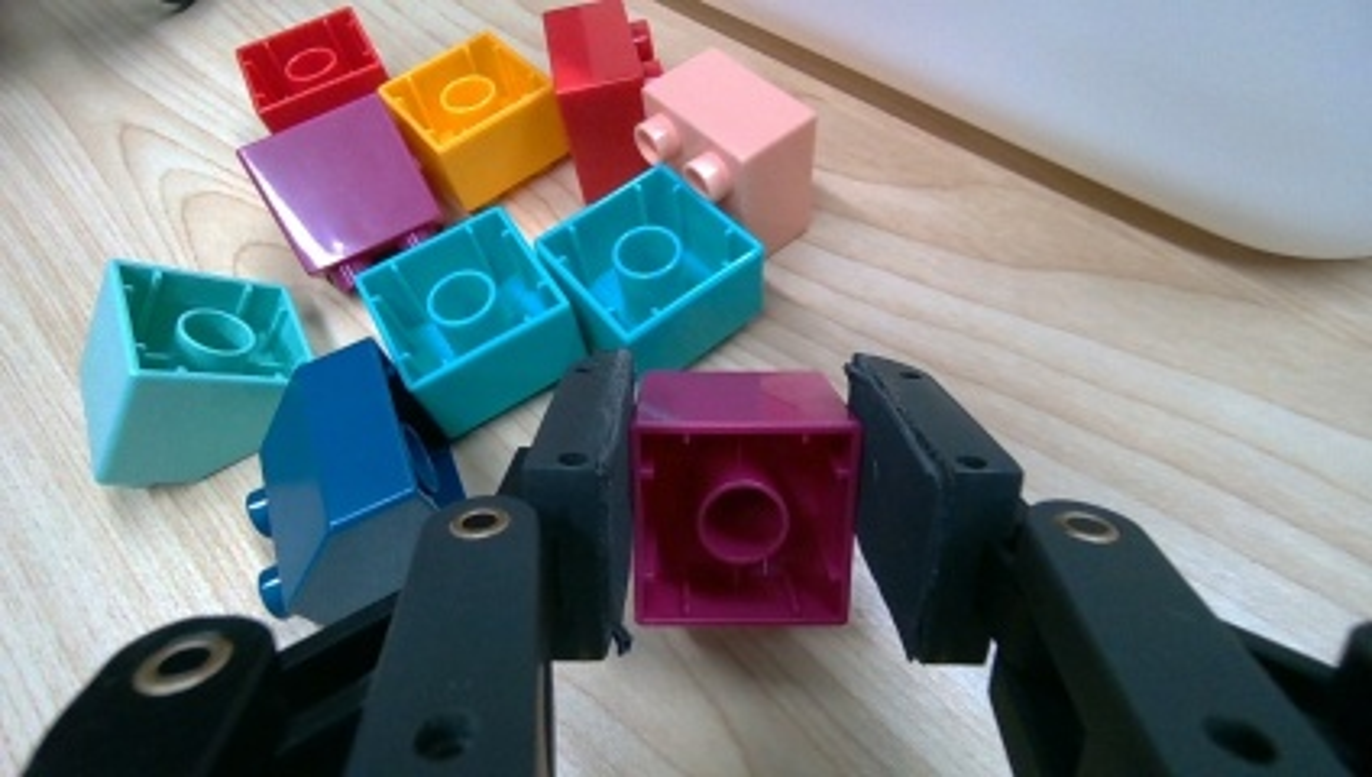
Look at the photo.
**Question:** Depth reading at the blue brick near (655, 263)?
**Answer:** Close to 5.5 inches.

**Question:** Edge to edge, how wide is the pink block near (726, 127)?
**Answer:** Looks like 1.0 inches.

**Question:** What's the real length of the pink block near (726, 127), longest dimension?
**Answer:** Roughly 1.5 inches at its longest.

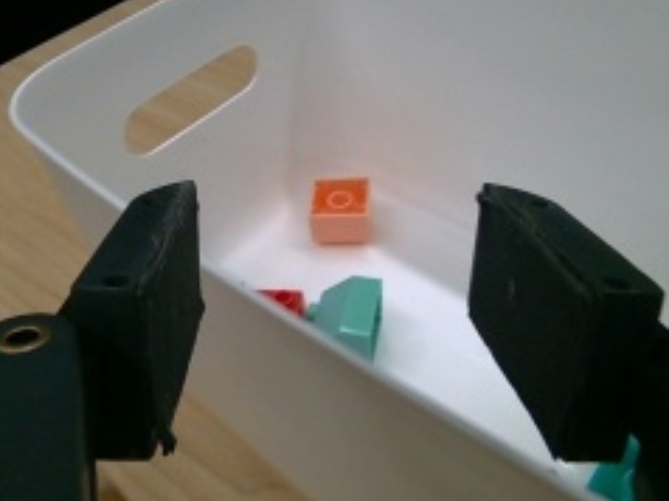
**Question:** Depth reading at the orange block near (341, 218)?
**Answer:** Close to 12.7 inches.

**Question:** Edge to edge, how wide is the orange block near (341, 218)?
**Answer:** Looks like 1.2 inches.

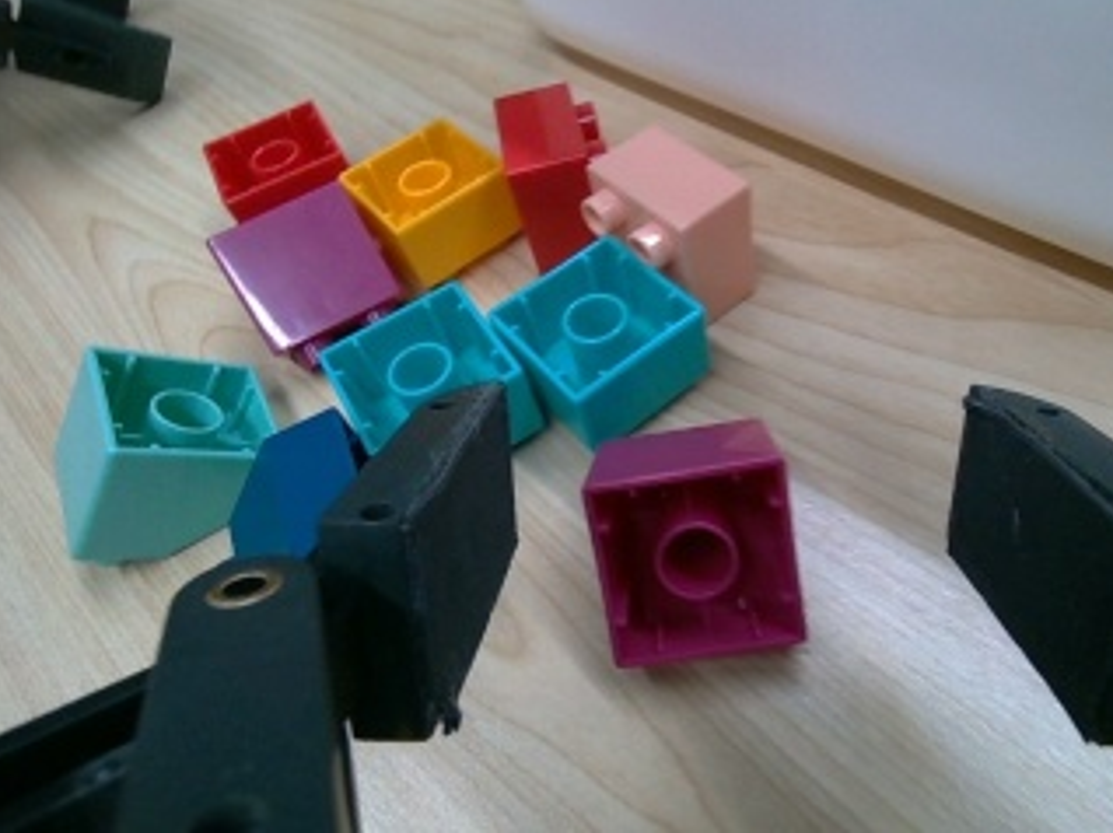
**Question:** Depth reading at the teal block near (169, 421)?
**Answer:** Close to 5.8 inches.

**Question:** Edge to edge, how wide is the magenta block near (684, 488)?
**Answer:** Looks like 1.2 inches.

